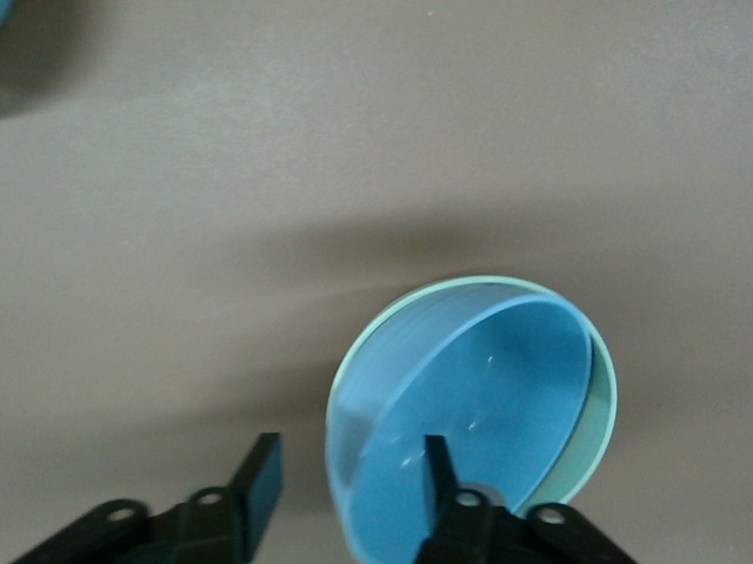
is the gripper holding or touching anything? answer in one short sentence its jaws are open around the side of the blue bowl, but it's not clear if they're touching it.
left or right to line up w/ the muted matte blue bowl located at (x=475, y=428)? Right, judging by the image.
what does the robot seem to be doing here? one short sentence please it seems to be stacking or unstacking bowls.
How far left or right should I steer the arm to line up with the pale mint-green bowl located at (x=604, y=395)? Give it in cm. Looks like 12.2 centimetres right.
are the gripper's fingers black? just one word yes
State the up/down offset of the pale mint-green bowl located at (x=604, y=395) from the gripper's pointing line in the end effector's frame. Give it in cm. 0.3 centimetres up.
